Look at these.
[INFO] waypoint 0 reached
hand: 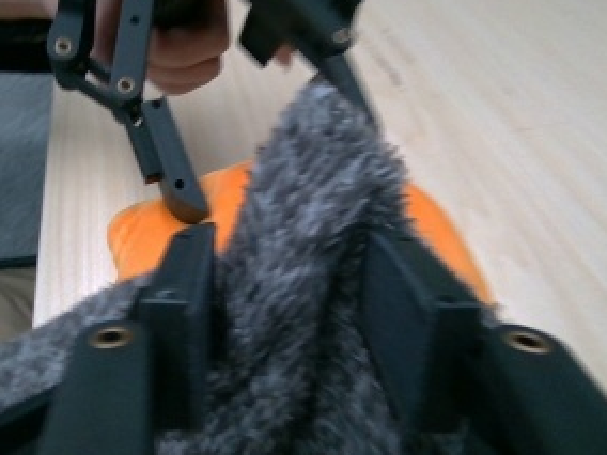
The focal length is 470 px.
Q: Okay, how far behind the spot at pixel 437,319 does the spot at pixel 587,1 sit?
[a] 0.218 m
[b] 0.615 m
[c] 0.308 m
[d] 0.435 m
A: d
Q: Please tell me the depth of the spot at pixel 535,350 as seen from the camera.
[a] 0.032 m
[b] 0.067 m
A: b
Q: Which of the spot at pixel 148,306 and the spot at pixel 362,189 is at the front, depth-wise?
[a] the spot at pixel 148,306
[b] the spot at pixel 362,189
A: a
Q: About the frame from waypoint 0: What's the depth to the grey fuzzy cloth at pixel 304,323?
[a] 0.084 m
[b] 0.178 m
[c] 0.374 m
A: a
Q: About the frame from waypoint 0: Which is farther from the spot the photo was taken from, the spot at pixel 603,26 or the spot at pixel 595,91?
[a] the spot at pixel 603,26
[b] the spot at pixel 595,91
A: a
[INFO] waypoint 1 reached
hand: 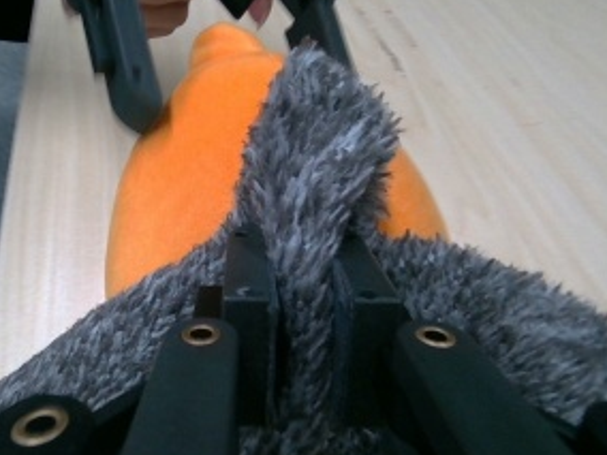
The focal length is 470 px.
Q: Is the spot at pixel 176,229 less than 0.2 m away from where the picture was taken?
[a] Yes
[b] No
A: a
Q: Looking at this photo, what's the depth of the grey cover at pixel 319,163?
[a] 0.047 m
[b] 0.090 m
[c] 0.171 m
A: b
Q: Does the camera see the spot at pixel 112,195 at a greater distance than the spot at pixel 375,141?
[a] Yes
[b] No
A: a
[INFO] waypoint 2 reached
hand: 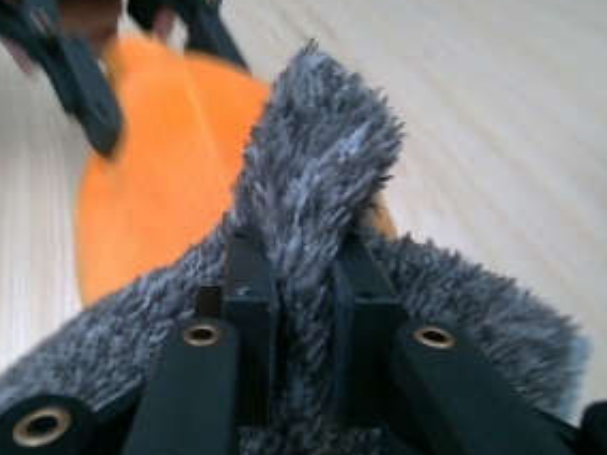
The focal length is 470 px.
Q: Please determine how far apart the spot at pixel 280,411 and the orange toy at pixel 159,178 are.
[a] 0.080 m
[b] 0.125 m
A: a
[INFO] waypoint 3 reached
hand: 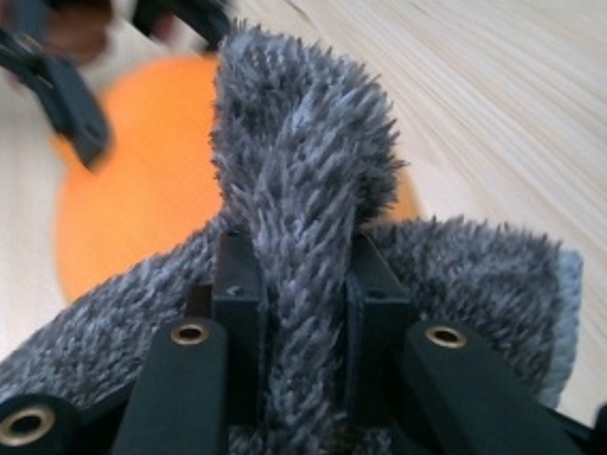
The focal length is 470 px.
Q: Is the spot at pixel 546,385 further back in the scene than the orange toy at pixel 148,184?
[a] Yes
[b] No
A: b
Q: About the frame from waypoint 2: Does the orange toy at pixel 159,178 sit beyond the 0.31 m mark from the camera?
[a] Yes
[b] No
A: b
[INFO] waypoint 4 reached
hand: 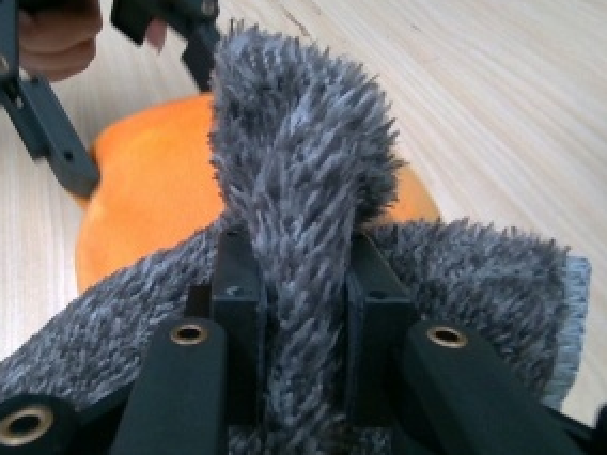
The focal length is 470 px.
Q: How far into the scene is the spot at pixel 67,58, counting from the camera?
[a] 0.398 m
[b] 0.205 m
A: b
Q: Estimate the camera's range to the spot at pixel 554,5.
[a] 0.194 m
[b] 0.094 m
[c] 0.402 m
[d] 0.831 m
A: c
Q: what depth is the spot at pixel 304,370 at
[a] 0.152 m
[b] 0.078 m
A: b
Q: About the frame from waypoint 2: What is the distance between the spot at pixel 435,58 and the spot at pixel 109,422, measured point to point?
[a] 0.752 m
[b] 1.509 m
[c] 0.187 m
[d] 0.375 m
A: d
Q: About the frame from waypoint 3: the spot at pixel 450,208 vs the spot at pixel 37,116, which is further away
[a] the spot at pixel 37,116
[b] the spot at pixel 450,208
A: a
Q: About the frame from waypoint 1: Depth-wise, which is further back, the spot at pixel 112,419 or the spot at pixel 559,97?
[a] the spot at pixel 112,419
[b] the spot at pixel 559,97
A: b
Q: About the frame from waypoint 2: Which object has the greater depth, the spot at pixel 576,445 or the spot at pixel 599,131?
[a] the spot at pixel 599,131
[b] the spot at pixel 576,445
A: a
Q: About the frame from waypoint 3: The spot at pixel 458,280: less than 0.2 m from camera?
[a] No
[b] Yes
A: b
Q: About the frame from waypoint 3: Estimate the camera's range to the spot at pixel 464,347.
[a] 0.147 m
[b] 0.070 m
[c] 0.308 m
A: b
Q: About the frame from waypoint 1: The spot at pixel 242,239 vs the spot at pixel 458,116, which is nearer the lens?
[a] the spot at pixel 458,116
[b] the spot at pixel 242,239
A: b
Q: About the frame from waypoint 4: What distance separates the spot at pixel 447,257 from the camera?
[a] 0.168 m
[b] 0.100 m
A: b
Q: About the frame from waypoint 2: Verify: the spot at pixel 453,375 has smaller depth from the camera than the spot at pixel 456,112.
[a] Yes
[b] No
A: a
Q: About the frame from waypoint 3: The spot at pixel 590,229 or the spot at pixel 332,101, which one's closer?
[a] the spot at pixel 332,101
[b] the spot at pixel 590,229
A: a
